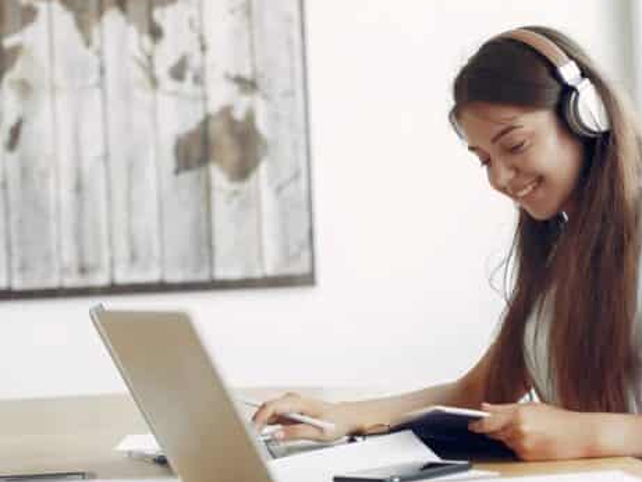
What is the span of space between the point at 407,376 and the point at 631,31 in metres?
1.15

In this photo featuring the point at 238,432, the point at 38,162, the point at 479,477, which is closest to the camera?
the point at 238,432

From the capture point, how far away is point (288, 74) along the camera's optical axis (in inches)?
163

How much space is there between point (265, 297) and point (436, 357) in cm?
49

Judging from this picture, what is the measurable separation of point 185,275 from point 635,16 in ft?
4.69

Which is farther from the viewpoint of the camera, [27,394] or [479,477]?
[27,394]

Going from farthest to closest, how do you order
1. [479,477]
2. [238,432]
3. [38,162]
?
[38,162] > [479,477] > [238,432]

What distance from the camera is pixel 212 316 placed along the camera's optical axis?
4110mm

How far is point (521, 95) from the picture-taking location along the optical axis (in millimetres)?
1998

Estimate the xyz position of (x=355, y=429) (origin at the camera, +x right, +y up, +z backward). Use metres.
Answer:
(0.04, -0.24, -1.91)

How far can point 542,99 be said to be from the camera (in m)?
1.99

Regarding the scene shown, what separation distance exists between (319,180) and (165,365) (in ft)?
9.87

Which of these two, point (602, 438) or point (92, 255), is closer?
point (602, 438)

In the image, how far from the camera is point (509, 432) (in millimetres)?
1555

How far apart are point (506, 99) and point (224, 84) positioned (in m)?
2.16

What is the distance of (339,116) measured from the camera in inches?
164

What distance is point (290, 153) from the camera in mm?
4117

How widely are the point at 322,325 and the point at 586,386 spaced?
2.30 m

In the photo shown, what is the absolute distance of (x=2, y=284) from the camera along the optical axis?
4024 mm

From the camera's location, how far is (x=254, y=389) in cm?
287

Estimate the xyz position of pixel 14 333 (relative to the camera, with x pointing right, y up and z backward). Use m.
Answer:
(-0.80, -0.24, -4.05)

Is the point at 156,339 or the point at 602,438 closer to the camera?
the point at 156,339

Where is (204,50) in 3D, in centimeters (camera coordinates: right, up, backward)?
(-31, 50, -410)
